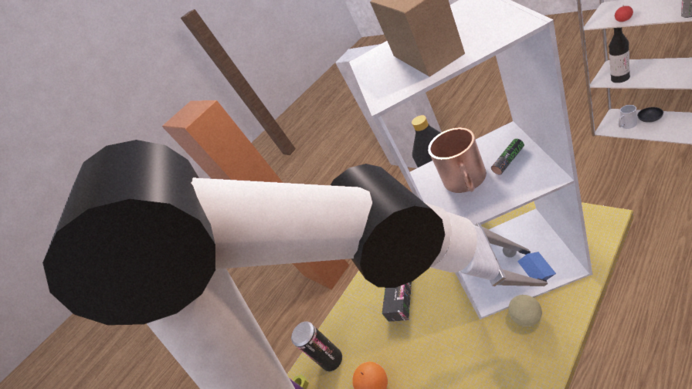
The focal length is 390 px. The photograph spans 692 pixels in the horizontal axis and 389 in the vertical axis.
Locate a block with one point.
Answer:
(536, 266)

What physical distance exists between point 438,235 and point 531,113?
0.347m

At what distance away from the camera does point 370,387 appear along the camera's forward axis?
734 millimetres

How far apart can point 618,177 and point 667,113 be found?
0.491 metres

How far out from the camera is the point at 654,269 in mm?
1553

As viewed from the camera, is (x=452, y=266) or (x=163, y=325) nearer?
(x=163, y=325)

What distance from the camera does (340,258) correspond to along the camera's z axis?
380 mm

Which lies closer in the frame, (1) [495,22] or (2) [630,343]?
(1) [495,22]

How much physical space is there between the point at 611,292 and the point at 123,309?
1812 millimetres

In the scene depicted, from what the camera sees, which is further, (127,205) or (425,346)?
(425,346)

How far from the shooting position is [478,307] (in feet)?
2.609

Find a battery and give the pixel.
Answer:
(507,156)

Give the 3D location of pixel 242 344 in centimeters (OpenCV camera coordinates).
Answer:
(-9.2, 13.3, 34.7)

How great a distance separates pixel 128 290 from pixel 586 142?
7.901ft

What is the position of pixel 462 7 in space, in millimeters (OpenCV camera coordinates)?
(170, -274, 573)

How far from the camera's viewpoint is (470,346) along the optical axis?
75.5 cm

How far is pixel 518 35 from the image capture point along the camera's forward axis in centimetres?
44.7

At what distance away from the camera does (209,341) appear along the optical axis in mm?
321

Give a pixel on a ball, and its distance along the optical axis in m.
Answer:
(525, 310), 0.699 m

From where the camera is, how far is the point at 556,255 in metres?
0.793

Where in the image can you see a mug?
[459, 162]
